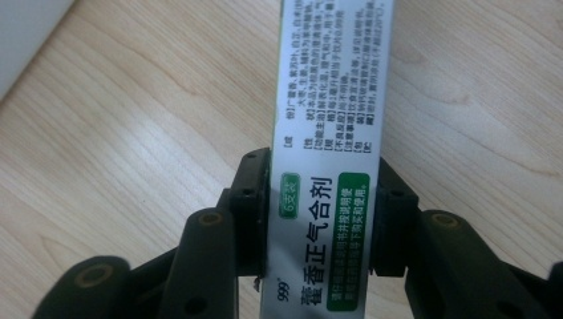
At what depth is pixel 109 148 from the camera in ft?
0.56

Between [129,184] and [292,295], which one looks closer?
[292,295]

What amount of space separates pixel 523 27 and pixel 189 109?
18.9cm

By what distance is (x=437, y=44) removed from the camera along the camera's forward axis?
157 millimetres

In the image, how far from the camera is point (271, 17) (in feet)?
0.52

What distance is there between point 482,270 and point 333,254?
3.5cm

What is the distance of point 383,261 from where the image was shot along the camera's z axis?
79 mm

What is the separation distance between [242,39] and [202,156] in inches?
2.76

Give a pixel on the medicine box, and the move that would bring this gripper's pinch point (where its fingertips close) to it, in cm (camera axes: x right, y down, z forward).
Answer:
(328,133), offset (0.4, -1.4, -3.3)

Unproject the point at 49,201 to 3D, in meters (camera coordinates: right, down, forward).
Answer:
(-0.141, 0.026, 0.174)

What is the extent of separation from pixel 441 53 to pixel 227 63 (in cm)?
11.9

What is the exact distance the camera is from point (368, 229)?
0.08 metres

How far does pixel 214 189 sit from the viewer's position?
0.555ft

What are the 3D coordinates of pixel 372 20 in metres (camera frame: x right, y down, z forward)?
(0.024, -0.037, 0.076)

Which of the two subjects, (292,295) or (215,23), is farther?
(215,23)

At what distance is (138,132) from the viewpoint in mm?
168

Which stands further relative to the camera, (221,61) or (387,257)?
(221,61)

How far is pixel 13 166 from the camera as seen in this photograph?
0.17 m
